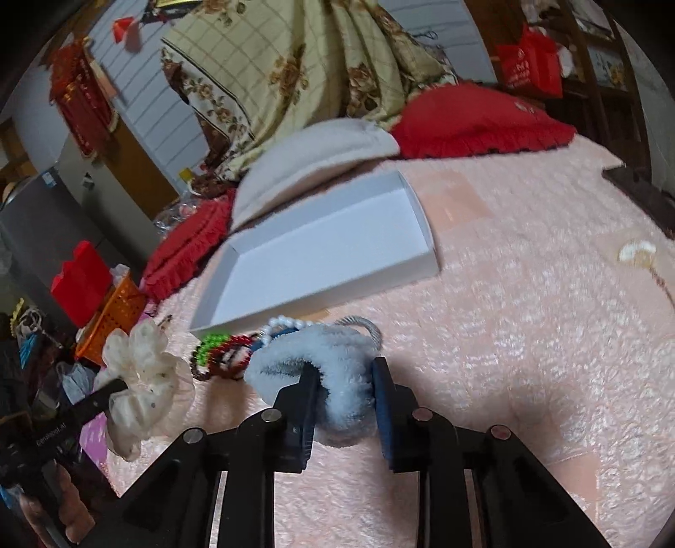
### What distance is the fluffy light-blue scrunchie at x=321, y=363 from the camera at?
A. 11.1 centimetres
B. 23.0 centimetres
C. 15.9 centimetres
D. 7.7 centimetres
A. 11.1 centimetres

### Pixel x=196, y=432 is it farther from camera than pixel x=240, y=300?
A. No
B. Yes
A. No

### What's the distance from my viewpoint to pixel x=198, y=185?
A. 95.0 centimetres
B. 206.0 centimetres
A. 95.0 centimetres

### the camera and pixel x=548, y=318 more than 40 centimetres apart?
A. Yes
B. No
B. No

